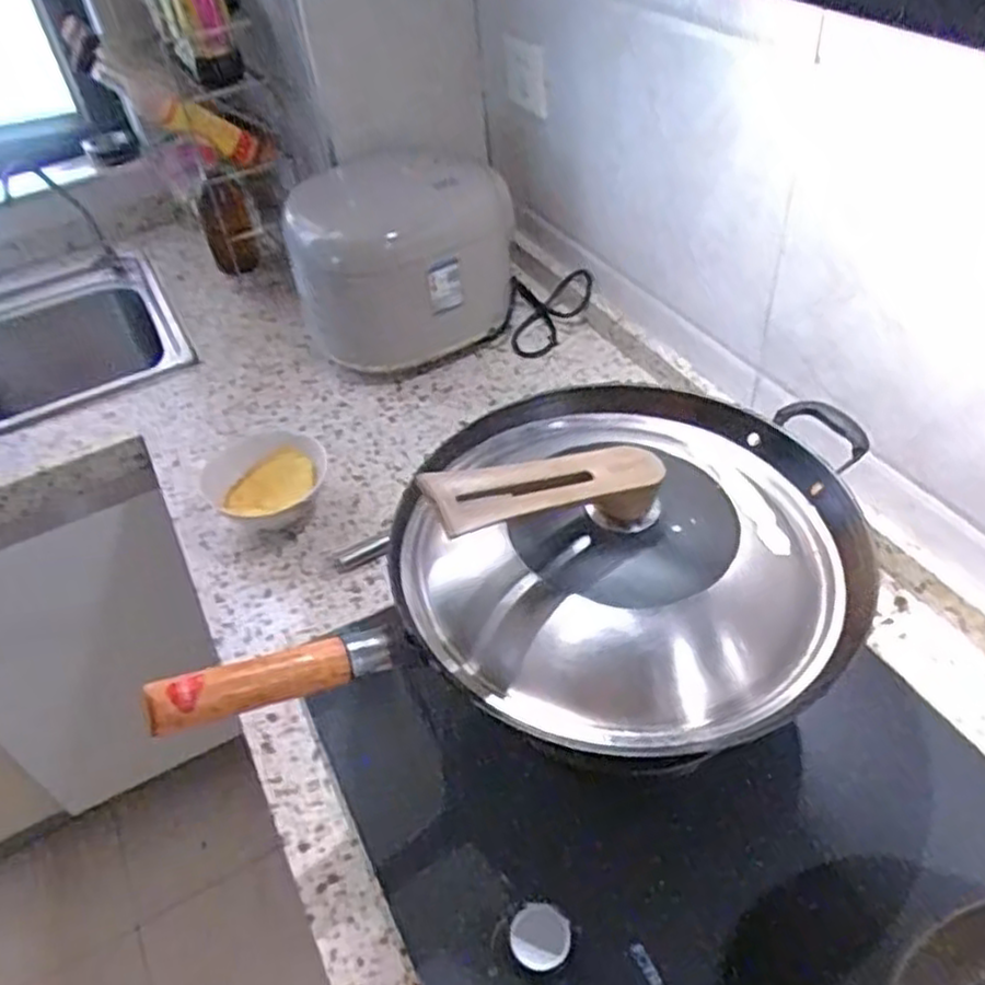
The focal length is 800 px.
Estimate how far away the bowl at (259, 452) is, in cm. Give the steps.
Edge pixels: (200, 478), (328, 464)
True span ≈ 14.2 cm
Span in the image = √((328 − 200)² + (478 − 464)²) = 129 px
Depth = focal length × true span / span in the image = 800 × 14.2 / 129 = 88.1 cm
